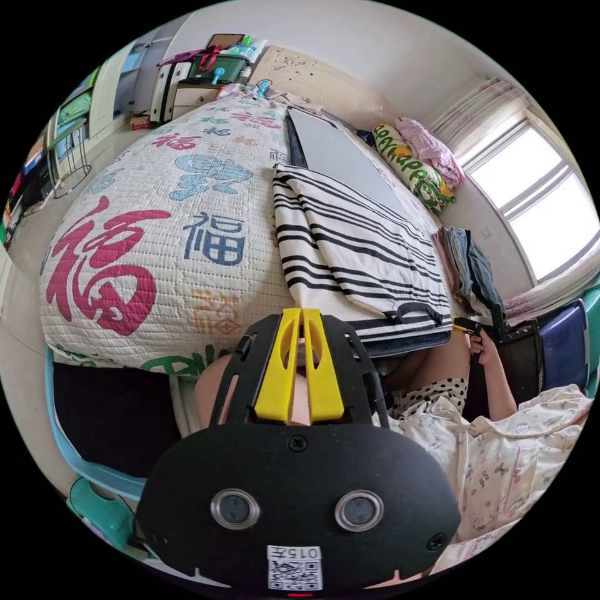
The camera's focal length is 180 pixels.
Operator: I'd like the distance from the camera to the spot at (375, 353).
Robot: 281 mm.
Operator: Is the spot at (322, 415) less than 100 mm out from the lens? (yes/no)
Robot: Yes.
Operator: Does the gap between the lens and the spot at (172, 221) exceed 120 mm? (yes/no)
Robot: Yes.
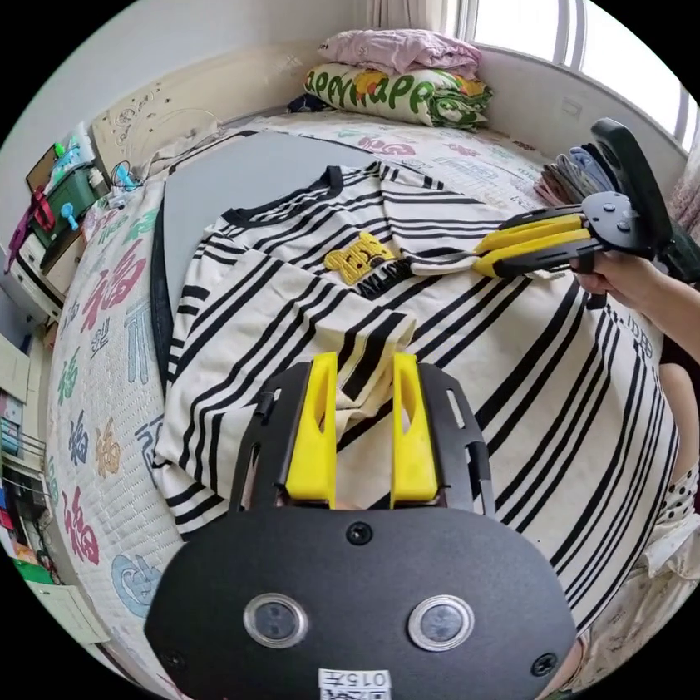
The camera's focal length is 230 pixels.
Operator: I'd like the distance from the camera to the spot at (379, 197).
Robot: 352 mm.
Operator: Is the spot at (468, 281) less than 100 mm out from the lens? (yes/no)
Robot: No.
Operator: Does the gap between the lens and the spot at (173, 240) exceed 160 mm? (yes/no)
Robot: Yes.
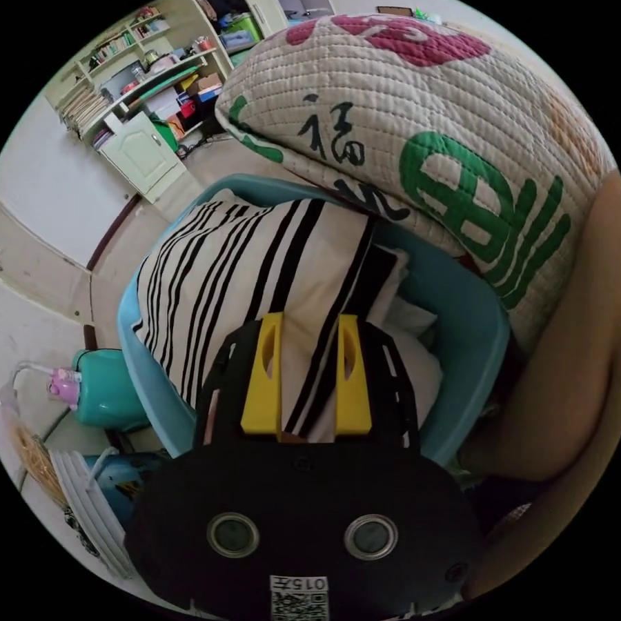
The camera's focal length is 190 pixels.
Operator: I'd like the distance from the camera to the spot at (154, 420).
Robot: 186 mm.
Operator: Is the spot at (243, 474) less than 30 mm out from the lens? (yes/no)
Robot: No.
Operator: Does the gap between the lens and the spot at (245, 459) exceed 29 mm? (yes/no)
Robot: Yes.
